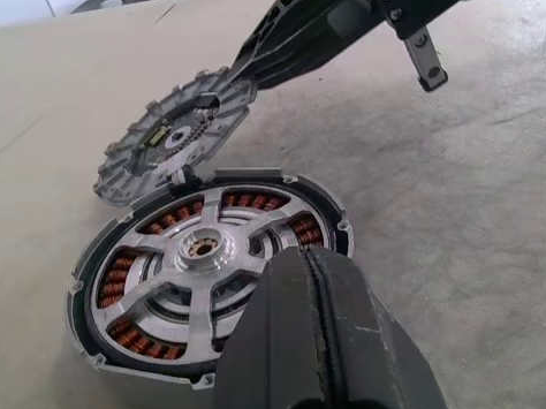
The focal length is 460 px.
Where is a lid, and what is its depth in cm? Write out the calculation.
Position in the image: (180, 133)
Opposite edges: (108, 202), (229, 81)
Size in pixels = √((229 - 108)² + (202 - 81)²) = 171 px
Real size ≈ 7.8 cm
Distance = focal length · real size / size in pixels = 460 · 7.8 / 171 = 21.0 cm
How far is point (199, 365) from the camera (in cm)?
12.0
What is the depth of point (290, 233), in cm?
15.4
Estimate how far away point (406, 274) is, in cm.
16.8
